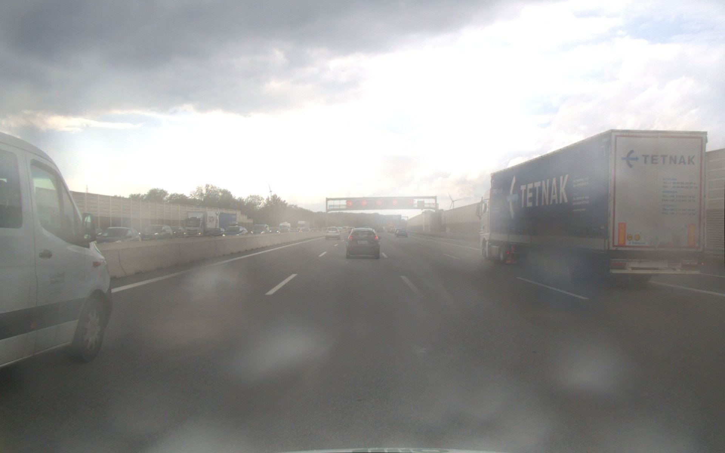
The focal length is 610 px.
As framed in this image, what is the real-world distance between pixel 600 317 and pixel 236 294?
7.60 metres

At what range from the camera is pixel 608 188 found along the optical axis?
16.2 m

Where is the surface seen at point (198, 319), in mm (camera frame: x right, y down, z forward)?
(-2762, 1506, 9937)

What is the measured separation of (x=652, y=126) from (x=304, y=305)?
372 inches

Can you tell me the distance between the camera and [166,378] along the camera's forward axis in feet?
20.1

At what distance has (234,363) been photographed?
271 inches

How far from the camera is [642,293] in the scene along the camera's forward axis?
14.3m

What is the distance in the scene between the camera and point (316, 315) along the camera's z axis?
34.8 feet

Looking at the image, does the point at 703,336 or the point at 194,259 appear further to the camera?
the point at 194,259

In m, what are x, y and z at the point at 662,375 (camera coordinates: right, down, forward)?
(3.08, 1.52, 6.38)

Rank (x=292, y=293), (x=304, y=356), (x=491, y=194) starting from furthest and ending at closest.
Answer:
(x=491, y=194)
(x=292, y=293)
(x=304, y=356)

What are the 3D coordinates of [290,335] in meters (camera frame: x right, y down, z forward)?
(-1.09, 1.50, 8.51)

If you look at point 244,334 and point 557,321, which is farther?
point 557,321

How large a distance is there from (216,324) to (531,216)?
52.1 feet

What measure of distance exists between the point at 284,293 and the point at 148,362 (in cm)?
729

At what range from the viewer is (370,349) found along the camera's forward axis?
297 inches

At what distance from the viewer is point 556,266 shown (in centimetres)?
2057

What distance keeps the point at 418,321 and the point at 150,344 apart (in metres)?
4.19

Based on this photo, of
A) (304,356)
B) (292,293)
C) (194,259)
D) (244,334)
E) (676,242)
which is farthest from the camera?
(194,259)

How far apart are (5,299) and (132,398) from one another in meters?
1.31

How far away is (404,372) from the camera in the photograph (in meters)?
6.43

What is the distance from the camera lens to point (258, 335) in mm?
8651

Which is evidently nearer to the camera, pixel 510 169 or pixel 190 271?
pixel 190 271
